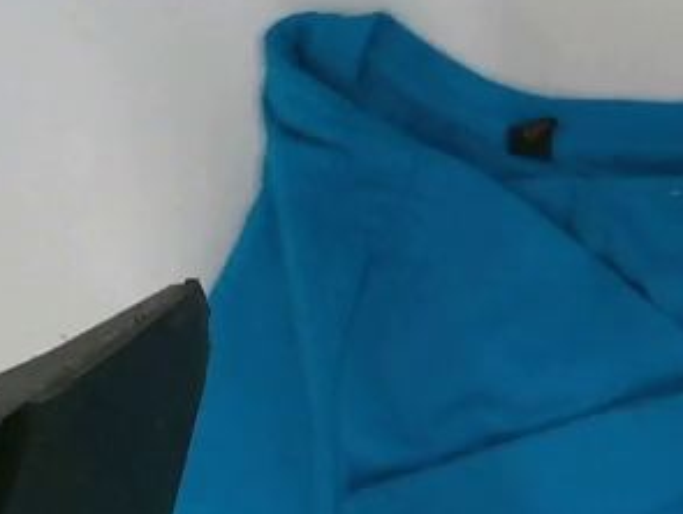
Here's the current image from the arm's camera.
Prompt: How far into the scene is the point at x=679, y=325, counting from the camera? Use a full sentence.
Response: Along the camera's viewing axis, the point at x=679, y=325 is 318 millimetres out.

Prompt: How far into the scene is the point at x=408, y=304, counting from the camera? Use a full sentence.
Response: Along the camera's viewing axis, the point at x=408, y=304 is 355 millimetres out.

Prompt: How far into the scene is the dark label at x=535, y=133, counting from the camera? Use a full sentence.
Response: Along the camera's viewing axis, the dark label at x=535, y=133 is 340 millimetres out.

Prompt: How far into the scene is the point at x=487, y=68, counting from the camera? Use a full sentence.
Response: Along the camera's viewing axis, the point at x=487, y=68 is 360 millimetres out.

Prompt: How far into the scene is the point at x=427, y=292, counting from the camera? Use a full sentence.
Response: Along the camera's viewing axis, the point at x=427, y=292 is 353 millimetres out.

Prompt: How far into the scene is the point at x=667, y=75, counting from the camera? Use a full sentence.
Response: Along the camera's viewing axis, the point at x=667, y=75 is 334 millimetres out.

